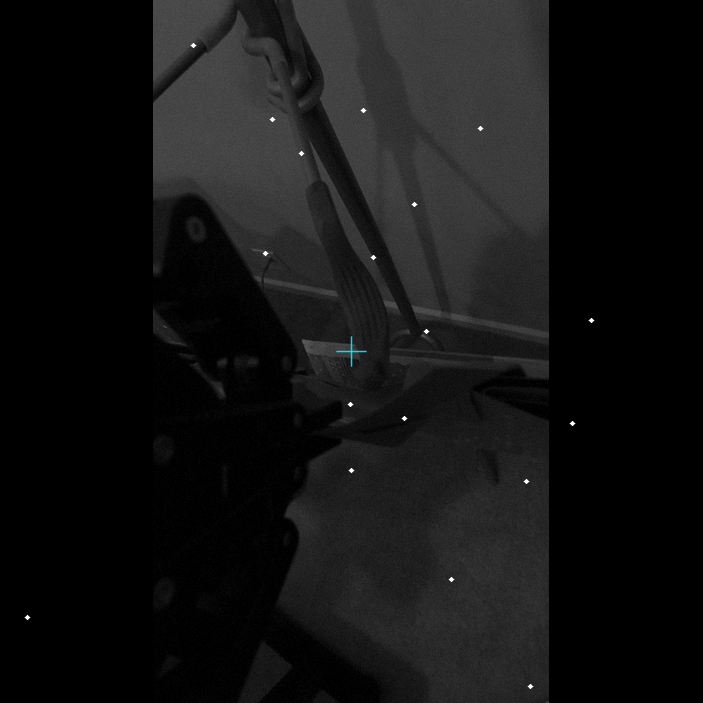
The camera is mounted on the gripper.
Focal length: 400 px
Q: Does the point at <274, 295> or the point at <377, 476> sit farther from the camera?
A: the point at <274, 295>
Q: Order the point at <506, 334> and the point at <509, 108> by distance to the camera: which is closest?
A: the point at <509, 108>
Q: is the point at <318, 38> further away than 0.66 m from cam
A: no
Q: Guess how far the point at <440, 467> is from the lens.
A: 1.23 m
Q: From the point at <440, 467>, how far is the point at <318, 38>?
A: 1.09 m
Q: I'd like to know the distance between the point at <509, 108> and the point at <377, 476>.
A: 1.05 m
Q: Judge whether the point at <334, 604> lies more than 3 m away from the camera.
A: no
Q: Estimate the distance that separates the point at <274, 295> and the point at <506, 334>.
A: 0.87 m
